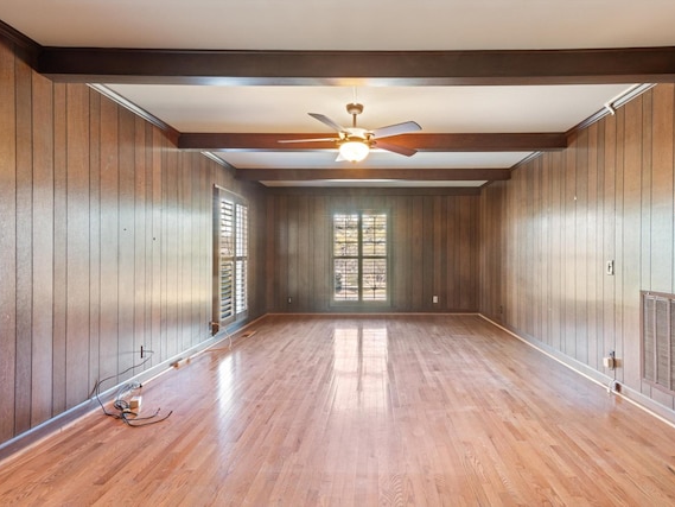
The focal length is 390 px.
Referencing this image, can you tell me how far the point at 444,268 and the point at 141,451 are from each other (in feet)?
21.2

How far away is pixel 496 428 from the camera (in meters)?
2.73

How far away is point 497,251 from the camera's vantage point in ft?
22.6

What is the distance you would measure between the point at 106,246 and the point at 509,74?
336 cm

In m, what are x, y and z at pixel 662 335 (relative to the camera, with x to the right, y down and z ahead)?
(2.47, 0.62, 2.87)

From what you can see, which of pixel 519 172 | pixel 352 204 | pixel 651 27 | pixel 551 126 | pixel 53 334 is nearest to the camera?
pixel 651 27

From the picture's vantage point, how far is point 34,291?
8.59 ft

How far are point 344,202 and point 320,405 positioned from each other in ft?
17.5

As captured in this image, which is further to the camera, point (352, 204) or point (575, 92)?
point (352, 204)

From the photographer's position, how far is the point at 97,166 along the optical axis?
3218mm

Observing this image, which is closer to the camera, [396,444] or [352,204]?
[396,444]

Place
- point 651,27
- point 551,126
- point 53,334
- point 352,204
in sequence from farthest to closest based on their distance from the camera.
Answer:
point 352,204 > point 551,126 > point 53,334 > point 651,27

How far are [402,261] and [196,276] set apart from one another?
170 inches

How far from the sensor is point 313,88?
10.2 feet

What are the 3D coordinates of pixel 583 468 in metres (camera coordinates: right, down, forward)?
(1.43, 1.25, 2.22)

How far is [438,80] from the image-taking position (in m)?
2.64

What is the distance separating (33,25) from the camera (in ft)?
7.84

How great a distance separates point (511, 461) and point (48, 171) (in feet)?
11.7

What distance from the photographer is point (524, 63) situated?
2.55m

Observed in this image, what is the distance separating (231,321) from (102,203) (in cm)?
313

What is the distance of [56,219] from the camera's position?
9.20ft

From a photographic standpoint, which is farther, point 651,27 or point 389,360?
point 389,360

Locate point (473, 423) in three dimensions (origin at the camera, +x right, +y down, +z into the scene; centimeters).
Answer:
(100, 124, 282)
